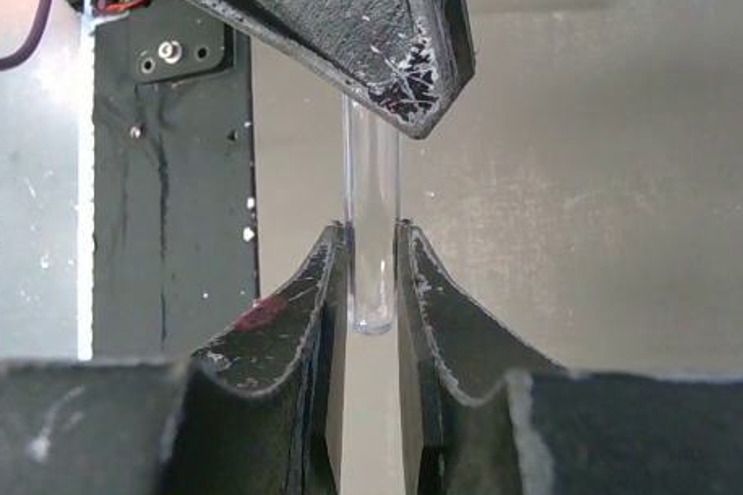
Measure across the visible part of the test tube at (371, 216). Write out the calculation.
True size ~ 1.2 cm
Endpoints: (346, 216), (399, 216)
Apparent size = 399 - 346 = 53 px
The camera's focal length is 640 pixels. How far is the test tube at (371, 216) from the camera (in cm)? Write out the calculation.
Distance = focal length * true size / apparent size = 640 * 1.2 / 53 = 14.5 cm
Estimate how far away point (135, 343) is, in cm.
36.5
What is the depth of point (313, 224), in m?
0.336
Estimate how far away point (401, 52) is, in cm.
11.8
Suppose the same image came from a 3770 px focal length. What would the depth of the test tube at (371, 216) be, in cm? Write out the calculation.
Distance = focal length * true size / apparent size = 3770 * 1.2 / 53 = 85.4 cm
